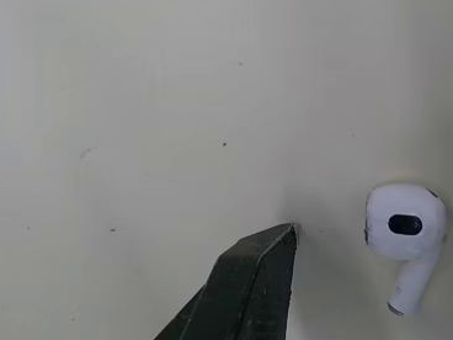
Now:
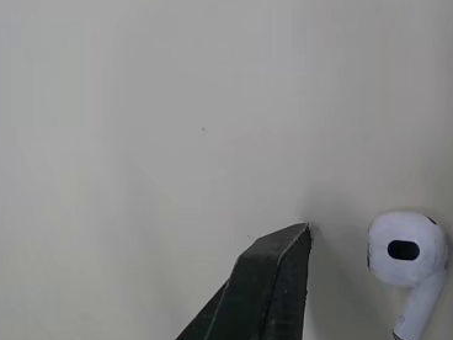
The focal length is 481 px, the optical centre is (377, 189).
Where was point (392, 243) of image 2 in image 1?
moved
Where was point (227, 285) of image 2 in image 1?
on the gripper
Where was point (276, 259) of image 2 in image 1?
on the gripper
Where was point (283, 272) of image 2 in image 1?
on the gripper
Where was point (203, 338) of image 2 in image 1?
on the gripper
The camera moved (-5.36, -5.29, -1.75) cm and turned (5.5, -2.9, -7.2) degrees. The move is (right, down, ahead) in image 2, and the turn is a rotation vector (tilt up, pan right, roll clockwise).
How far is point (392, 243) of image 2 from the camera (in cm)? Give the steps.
Match in image 1: it moved, so can't triangulate
Estimated depth ≈ 9.8 cm
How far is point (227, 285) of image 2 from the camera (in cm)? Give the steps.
Match in image 1: it moves with the camera, so can't triangulate
Estimated depth ≈ 7.3 cm
